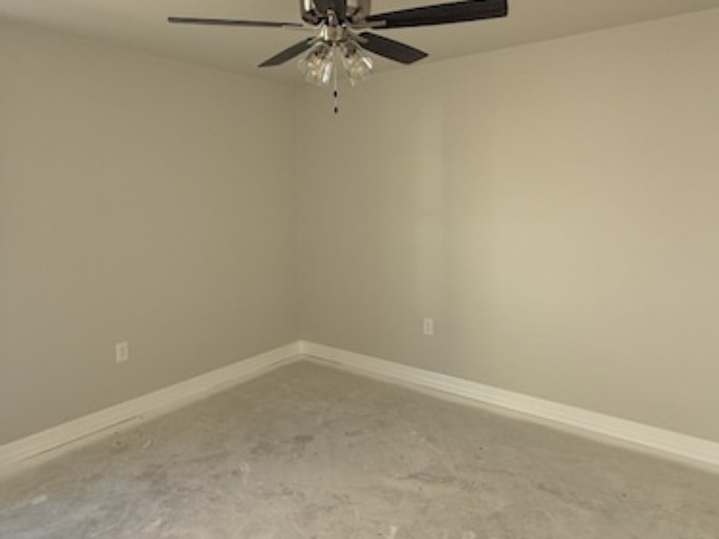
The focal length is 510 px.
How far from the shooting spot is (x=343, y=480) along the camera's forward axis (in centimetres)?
282

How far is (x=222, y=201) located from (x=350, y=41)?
7.22ft

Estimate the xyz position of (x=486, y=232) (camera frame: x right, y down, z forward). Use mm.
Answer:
(876, -289, 3696)

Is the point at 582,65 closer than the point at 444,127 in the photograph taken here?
Yes

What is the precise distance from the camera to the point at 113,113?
310cm

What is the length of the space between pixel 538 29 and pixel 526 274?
1561 mm

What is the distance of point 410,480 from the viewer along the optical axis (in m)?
2.85

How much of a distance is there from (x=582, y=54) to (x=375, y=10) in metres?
1.41

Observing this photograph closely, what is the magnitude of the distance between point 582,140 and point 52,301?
3370mm

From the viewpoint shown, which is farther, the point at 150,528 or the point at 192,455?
the point at 192,455

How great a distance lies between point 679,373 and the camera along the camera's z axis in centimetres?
317

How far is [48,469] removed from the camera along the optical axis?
2809 millimetres

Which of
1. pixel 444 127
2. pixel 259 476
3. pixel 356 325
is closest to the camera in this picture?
pixel 259 476

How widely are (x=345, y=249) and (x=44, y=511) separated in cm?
268

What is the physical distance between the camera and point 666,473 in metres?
3.02

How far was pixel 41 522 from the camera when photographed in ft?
7.79

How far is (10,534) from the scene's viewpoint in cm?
229

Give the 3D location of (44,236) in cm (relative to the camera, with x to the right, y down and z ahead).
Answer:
(-185, -20, 287)

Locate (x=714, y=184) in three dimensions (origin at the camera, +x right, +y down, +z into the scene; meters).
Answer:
(1.90, -0.49, 2.91)

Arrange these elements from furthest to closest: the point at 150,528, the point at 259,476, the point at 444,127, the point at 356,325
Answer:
the point at 356,325 > the point at 444,127 > the point at 259,476 > the point at 150,528

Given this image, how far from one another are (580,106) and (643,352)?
1.52 m

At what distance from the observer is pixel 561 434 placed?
134 inches

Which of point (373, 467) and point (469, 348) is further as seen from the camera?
point (469, 348)
